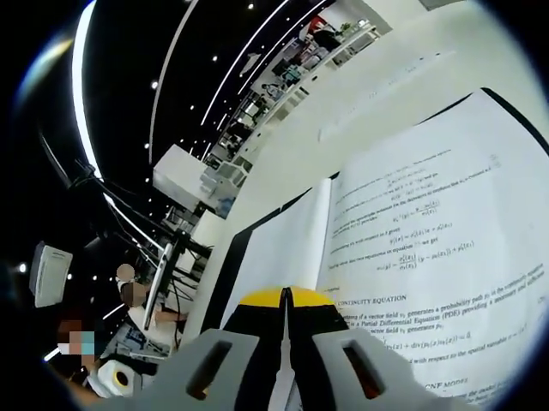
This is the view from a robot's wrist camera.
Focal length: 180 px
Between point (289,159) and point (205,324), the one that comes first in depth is point (205,324).
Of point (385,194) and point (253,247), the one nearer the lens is point (385,194).
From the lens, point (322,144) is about two hundred seventy-five millimetres away.
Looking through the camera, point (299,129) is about four hundred sixty-one millimetres away.
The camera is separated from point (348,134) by two hundred twenty millimetres.
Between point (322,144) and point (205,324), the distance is three hundred eighty-five millimetres.
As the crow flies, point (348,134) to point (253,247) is two hundred fifteen millimetres.
